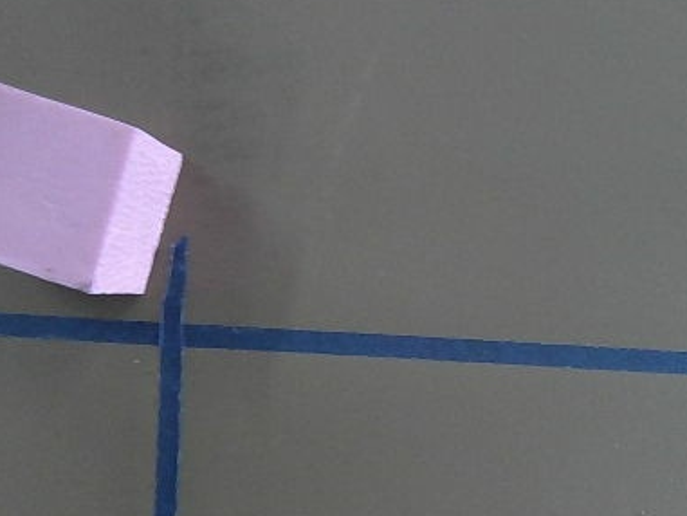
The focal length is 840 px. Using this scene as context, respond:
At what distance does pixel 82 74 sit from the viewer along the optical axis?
36.6 cm

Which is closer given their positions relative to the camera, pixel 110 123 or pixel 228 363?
pixel 110 123

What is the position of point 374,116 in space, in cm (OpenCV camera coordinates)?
(1.3, -5.9, 35.7)

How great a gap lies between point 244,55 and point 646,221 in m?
0.183

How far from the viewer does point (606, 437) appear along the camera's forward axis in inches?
13.58

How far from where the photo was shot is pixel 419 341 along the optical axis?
0.352 metres

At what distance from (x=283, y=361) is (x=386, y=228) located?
0.234ft

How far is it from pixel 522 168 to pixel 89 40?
188 millimetres

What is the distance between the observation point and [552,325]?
0.348 m

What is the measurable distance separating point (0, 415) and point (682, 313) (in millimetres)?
291

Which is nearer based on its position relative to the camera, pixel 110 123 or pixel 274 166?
pixel 110 123

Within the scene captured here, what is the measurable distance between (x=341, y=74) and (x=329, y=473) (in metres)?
0.168

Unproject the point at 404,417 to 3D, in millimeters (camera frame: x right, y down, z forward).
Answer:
(26, 68, 351)

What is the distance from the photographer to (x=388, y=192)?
35.5 cm

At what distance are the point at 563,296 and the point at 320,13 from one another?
15.7cm

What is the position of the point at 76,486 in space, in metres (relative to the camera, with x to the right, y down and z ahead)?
(-0.112, 0.096, 0.360)

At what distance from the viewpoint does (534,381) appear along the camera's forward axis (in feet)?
1.142

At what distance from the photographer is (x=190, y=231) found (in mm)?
360

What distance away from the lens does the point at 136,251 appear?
13.17 inches

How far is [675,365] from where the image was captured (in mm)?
344
